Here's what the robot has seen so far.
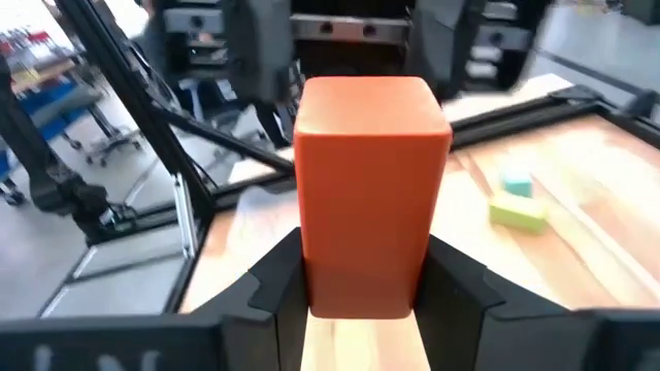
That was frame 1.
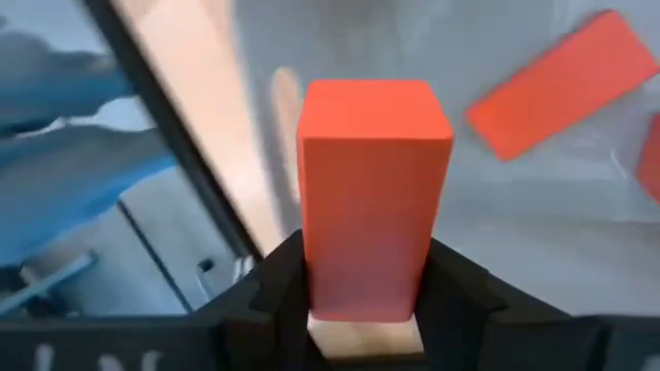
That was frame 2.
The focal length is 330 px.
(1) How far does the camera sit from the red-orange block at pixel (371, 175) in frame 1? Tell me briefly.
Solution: That's 7.1 centimeters.
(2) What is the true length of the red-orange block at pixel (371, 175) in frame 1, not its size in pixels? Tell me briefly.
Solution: Roughly 6.9 centimeters at its longest.
